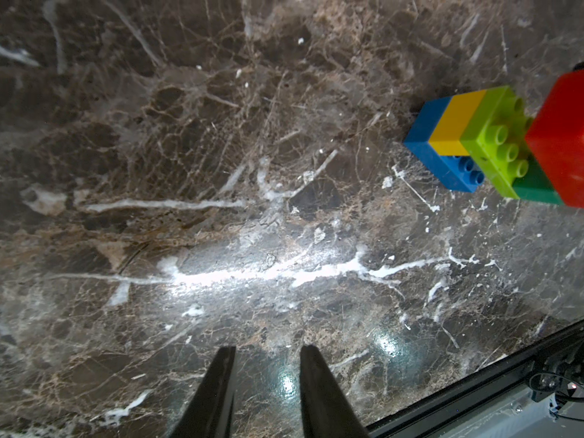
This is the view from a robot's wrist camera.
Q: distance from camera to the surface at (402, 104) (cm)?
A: Its depth is about 17.7 cm.
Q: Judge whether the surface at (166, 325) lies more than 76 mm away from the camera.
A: Yes
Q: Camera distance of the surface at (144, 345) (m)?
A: That's 0.138 m.
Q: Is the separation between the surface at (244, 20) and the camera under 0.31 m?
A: Yes
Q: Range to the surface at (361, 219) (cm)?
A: The camera is 18.4 cm from the surface at (361, 219).
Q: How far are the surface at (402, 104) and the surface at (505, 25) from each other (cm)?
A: Roughly 10.6 cm in a straight line.
